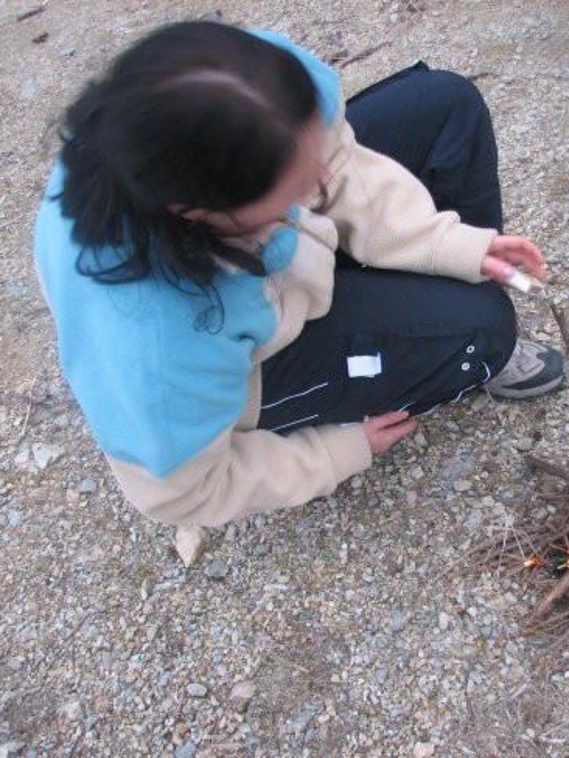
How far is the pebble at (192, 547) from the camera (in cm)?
187.2
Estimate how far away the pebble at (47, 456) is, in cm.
211.3
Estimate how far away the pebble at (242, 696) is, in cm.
166.1
